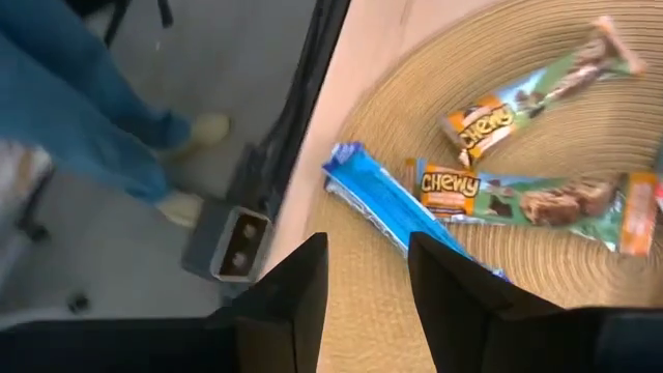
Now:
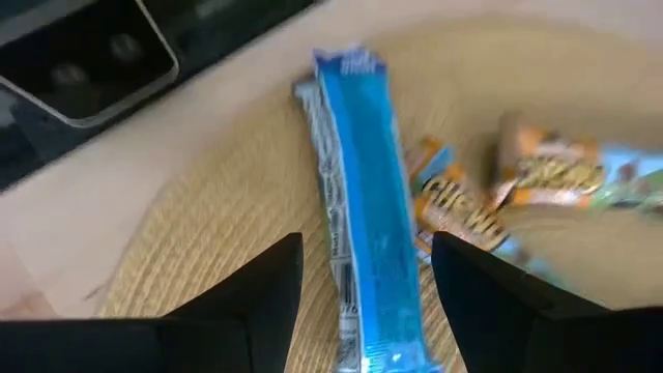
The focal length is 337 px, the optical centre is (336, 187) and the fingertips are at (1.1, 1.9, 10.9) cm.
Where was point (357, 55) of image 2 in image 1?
[341, 149]
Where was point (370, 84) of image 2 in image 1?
[357, 161]
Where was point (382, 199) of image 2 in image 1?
[402, 211]
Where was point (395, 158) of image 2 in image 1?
[395, 187]
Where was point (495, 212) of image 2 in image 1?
[470, 169]
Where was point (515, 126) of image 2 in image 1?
[443, 121]
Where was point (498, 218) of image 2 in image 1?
[470, 173]
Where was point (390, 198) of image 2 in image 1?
[405, 208]
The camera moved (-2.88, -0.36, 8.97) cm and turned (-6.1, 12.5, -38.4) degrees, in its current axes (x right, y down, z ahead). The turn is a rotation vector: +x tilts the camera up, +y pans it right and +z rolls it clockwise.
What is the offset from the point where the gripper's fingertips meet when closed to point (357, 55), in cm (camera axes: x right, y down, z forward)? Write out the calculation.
Match in image 1: (341, 149)
Lens distortion: small
With the camera's turn undone = (341, 149) rotated by (6.1, -12.5, 38.4) degrees = (307, 101)
Parallax in x = 307 - 357 = -50 px
Pixels from centre = 307 - 336 = -29 px
Depth = (focal length · move right - pixels from centre · move ahead) / parallax = (337 · (-2.88) - (-29) · 8.97) / (-50) = (-970.56 - (-260.13)) / (-50) = -710.43 / (-50) = 14.2 cm
Right of the camera = (x - centre x) · depth / focal length = (357 - 336) · 14.2 / 337 = 0.9 cm
Down from the camera = (y - centre y) · depth / focal length = (55 - 187) · 14.2 / 337 = -5.6 cm
From the fingertips = (right, down, depth) - fingertips = (0.9, -5.6, 14.2) - (1.1, 1.9, 10.9) = (-0.2, -7.5, 3.3) cm
Between the fingers? no
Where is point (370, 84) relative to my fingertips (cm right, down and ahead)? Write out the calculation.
Match in image 1: (357, 161)
Lens distortion: small
With the camera's turn undone = (357, 161) rotated by (6.1, -12.5, 38.4) degrees = (312, 122)
Parallax in x = 312 - 370 = -58 px
Pixels from centre = 312 - 336 = -24 px
Depth = (focal length · move right - pixels from centre · move ahead) / parallax = (337 · (-2.88) - (-24) · 8.97) / (-58) = (-970.56 - (-215.28)) / (-58) = -755.28 / (-58) = 13.0 cm
Right of the camera = (x - centre x) · depth / focal length = (370 - 336) · 13.0 / 337 = 1.3 cm
Down from the camera = (y - centre y) · depth / focal length = (84 - 187) · 13.0 / 337 = -4.0 cm
From the fingertips = (right, down, depth) - fingertips = (1.3, -4.0, 13.0) - (1.1, 1.9, 10.9) = (0.2, -5.9, 2.1) cm
Between the fingers? no
